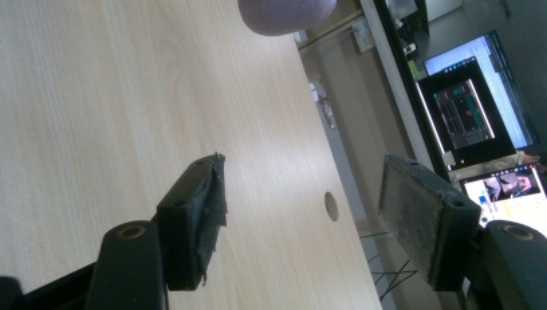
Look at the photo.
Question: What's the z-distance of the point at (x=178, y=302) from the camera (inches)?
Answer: 8.1 in

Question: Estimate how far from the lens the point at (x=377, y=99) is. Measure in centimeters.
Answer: 183.8 cm

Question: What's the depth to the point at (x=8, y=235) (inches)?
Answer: 5.6 in

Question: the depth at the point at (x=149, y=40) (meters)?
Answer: 0.259 m

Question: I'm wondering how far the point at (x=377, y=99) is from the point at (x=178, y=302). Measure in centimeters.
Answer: 184.3 cm

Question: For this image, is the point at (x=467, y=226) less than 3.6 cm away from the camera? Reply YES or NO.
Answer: NO

